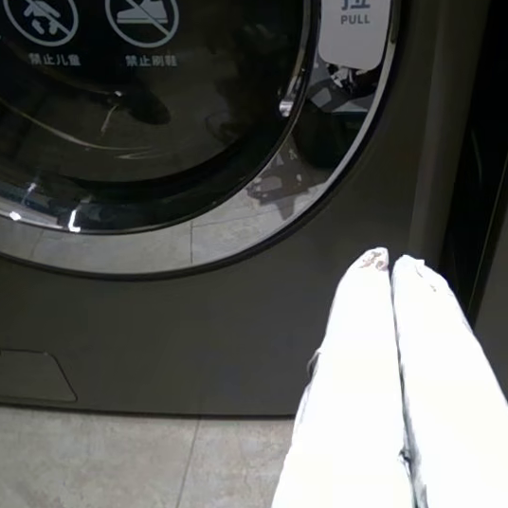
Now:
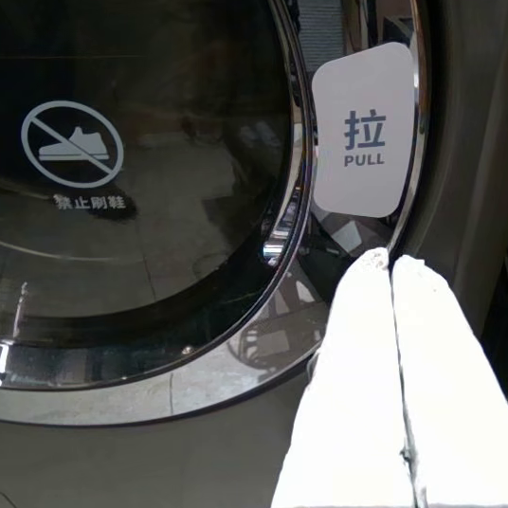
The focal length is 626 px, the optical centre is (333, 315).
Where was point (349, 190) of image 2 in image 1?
[344, 45]
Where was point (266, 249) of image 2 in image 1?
[282, 105]
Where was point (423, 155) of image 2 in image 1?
[398, 17]
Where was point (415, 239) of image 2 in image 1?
[393, 97]
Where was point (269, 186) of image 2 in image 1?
[285, 45]
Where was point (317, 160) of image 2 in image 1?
[320, 20]
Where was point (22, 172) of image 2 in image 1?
[103, 33]
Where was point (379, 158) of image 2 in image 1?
[366, 18]
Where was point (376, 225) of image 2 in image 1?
[365, 77]
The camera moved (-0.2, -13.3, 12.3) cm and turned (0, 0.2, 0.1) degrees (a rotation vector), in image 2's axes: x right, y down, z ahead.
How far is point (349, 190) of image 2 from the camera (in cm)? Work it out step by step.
Match in image 1: (344, 45)
Lens distortion: small
Corrected for the turn = (344, 45) rotated by (0, -0.2, -0.1) degrees = (341, 45)
Parallax in y = 45 - 190 = -145 px
Pixels from centre = 45 - 315 = -270 px
Depth = (focal length * move down - pixels from centre * move ahead) / parallax = (626 * (-13.3) - (-270) * 12.3) / (-145) = (-8325.8 - (-3321)) / (-145) = -5004.8 / (-145) = 34.5 cm
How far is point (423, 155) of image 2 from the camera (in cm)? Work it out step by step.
Match in image 1: (398, 17)
Lens distortion: small
Corrected for the turn = (398, 17) rotated by (0, -0.2, -0.1) degrees = (395, 17)
Parallax in y = 17 - 155 = -138 px
Pixels from centre = 17 - 315 = -298 px
Depth = (focal length * move down - pixels from centre * move ahead) / parallax = (626 * (-13.3) - (-298) * 12.3) / (-138) = (-8325.8 - (-3665.4)) / (-138) = -4660.4 / (-138) = 33.8 cm
